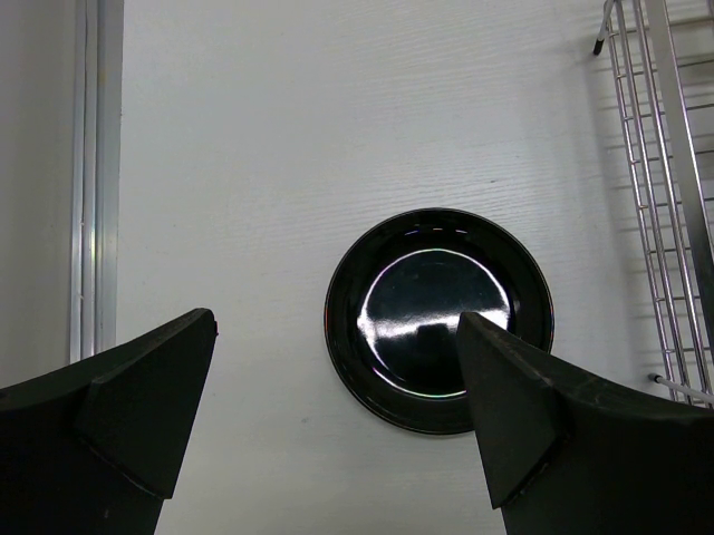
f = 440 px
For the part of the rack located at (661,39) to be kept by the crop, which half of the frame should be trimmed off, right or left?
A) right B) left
B) left

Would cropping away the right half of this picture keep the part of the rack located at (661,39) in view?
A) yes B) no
B) no

